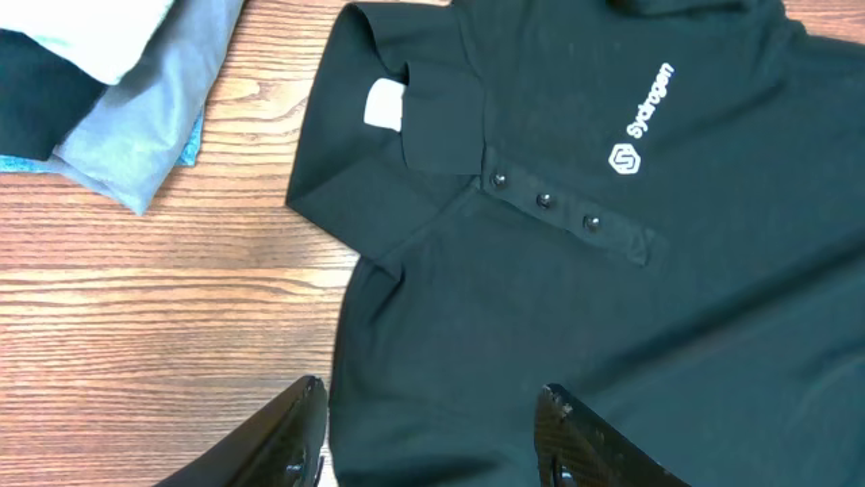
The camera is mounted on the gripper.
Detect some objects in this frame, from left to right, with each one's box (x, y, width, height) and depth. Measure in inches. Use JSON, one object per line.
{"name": "folded cloth", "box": [0, 0, 173, 85], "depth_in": 7.2}
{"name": "folded cloth", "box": [0, 30, 105, 130], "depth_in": 7.5}
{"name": "folded cloth", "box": [0, 112, 204, 81], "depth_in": 10.3}
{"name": "folded cloth", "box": [42, 0, 201, 215], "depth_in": 8.7}
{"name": "dark green shirt", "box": [288, 0, 577, 487], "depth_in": 11.7}

